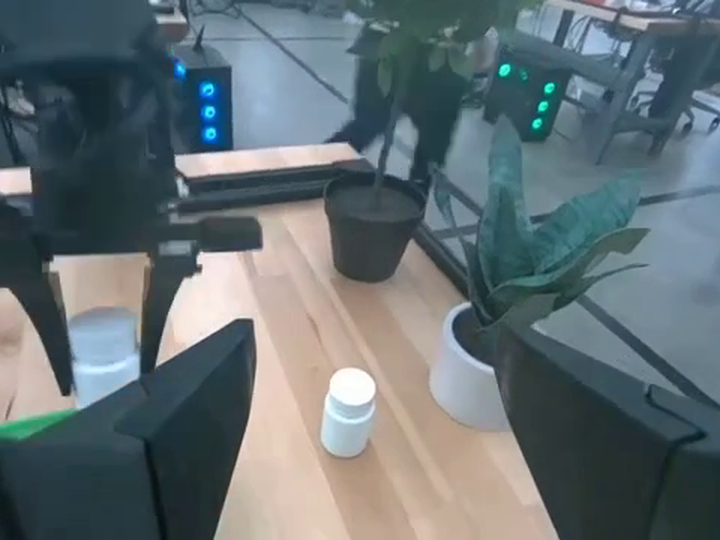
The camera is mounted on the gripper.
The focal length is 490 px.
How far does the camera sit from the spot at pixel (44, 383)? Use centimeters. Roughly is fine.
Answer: 43
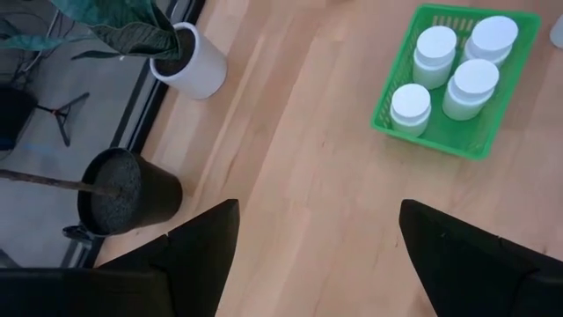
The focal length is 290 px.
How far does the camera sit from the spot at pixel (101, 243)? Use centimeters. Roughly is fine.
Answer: 48
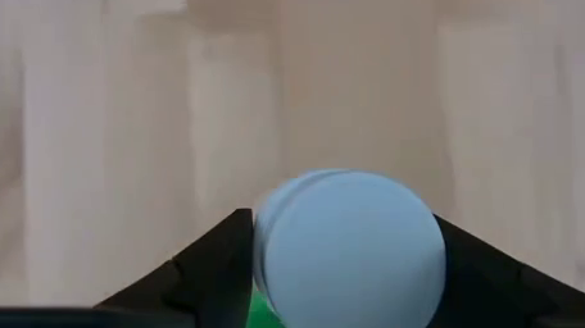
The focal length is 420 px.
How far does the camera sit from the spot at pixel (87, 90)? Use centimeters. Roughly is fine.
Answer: 22
